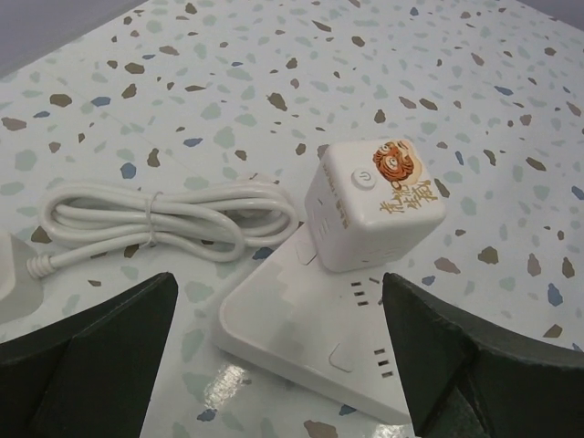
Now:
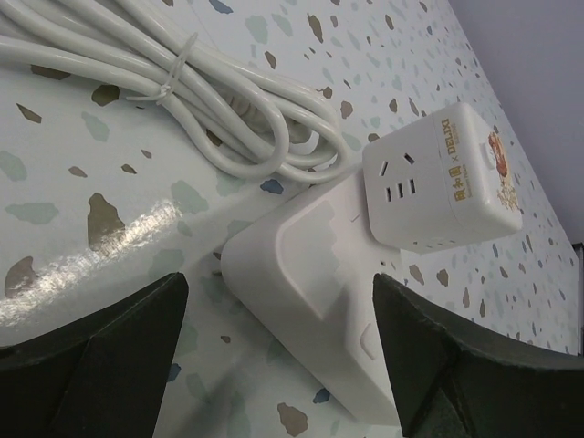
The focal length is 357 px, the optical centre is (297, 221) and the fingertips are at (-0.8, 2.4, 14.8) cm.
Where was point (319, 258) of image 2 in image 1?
[269, 310]
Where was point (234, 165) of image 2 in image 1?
[221, 255]
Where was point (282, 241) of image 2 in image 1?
[225, 312]
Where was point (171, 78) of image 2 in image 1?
[151, 226]
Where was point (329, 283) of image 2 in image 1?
[283, 325]
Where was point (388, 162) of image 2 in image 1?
[313, 208]
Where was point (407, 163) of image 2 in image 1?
[320, 206]
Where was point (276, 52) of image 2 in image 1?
[245, 146]
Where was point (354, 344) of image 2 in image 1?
[321, 365]
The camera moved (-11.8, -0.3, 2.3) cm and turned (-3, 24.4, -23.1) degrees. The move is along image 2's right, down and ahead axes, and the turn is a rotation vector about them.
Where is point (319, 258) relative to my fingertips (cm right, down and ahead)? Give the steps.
Match in image 1: (269, 310)
Lens distortion: small
Without the rotation = (269, 310) rotated by (3, -24.4, 23.1) degrees = (70, 249)
Shift in x = 70 - 319 = -249 px
Pixels from centre = 70 - 297 = -227 px
Depth = (focal length * move right - pixels from centre * move ahead) / shift = (357 * (-11.8) - (-227) * 2.3) / (-249) = (-4212.6 - (-522.1)) / (-249) = -3690.5 / (-249) = 14.8 cm
Right of the camera = (x - centre x) * depth / focal length = (319 - 297) * 14.8 / 357 = 0.9 cm
Down from the camera = (y - centre y) * depth / focal length = (258 - 221) * 14.8 / 357 = 1.5 cm
From the fingertips = (right, down, depth) - fingertips = (0.9, 1.5, 14.8) - (-0.8, 2.4, 14.8) = (1.7, -0.9, 0.0) cm
Between the fingers? maybe
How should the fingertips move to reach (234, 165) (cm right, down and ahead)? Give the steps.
Match in image 1: (221, 255)
Lens distortion: small
Without the rotation = (221, 255) rotated by (3, -24.4, 23.1) degrees = (33, 167)
Shift in x = 33 - 234 = -201 px
Pixels from centre = 33 - 297 = -264 px
Depth = (focal length * move right - pixels from centre * move ahead) / shift = (357 * (-11.8) - (-264) * 2.3) / (-201) = (-4212.6 - (-607.2)) / (-201) = -3605.4 / (-201) = 17.9 cm
Right of the camera = (x - centre x) * depth / focal length = (234 - 297) * 17.9 / 357 = -3.2 cm
Down from the camera = (y - centre y) * depth / focal length = (165 - 221) * 17.9 / 357 = -2.8 cm
From the fingertips = (right, down, depth) - fingertips = (-3.2, -2.8, 17.9) - (-0.8, 2.4, 14.8) = (-2.4, -5.2, 3.1) cm
Between the fingers? no
